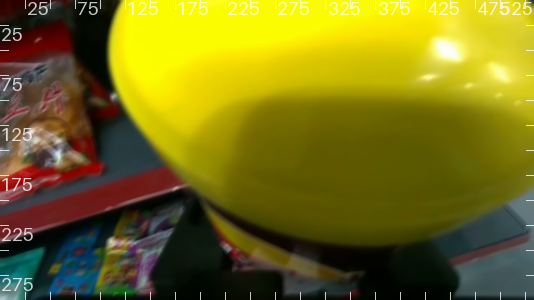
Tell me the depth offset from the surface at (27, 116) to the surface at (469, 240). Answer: 60.2 centimeters
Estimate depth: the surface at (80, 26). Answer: 48.7 centimeters
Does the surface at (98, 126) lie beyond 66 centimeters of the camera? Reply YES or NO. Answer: NO
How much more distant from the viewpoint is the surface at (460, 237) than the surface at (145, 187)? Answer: 62.1 centimeters
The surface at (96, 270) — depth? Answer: 70.2 centimeters
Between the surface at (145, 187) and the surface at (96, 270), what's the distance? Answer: 50.6 centimeters
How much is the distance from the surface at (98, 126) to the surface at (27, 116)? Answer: 10.1 centimeters
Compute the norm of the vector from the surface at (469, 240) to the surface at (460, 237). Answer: 3.0 centimeters
